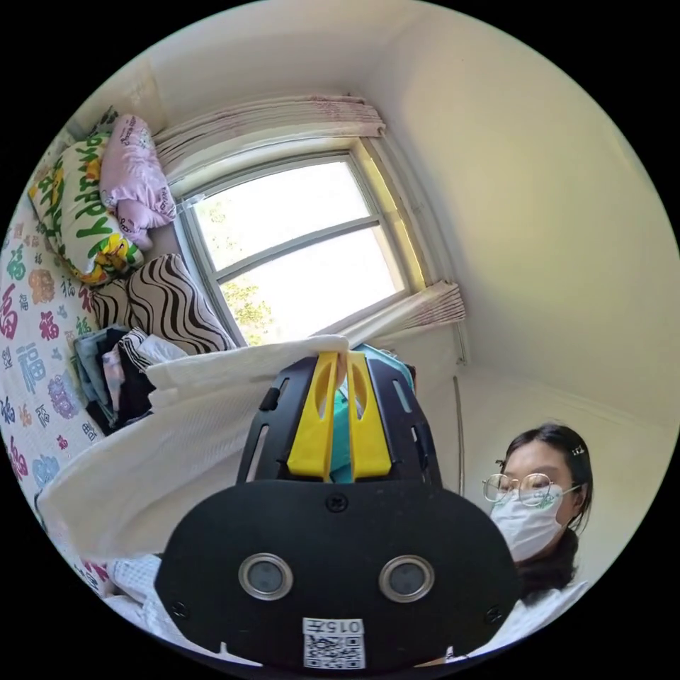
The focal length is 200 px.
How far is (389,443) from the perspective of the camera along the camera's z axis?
68 mm

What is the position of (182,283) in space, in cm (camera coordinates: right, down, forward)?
(-92.5, -36.0, 89.9)

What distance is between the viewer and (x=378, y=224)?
1835 millimetres

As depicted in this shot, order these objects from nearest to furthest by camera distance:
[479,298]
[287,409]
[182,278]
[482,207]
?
[287,409]
[182,278]
[482,207]
[479,298]

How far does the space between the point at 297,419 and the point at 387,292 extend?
6.731 feet

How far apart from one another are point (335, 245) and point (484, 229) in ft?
4.570

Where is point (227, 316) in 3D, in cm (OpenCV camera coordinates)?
(-88.8, -22.4, 137.7)

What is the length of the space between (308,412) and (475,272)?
216.1 centimetres

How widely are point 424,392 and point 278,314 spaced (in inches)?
63.72

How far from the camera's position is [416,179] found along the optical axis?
158.5cm

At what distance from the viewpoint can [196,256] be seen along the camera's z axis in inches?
48.25

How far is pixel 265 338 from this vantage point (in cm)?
154.5

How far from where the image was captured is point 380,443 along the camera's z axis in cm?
6.9

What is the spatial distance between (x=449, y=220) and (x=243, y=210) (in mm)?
1937

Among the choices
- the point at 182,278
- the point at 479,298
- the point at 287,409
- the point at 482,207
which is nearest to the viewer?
the point at 287,409

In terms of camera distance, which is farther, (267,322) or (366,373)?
(267,322)

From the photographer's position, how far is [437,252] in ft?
5.999

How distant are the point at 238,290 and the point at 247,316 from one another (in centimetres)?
23.5

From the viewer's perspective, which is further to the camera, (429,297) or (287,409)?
(429,297)

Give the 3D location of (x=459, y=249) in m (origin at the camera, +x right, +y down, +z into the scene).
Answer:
(1.173, -0.966, 1.662)

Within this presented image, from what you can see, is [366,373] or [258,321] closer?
[366,373]

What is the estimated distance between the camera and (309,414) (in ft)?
0.263

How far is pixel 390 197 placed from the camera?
64.77 inches
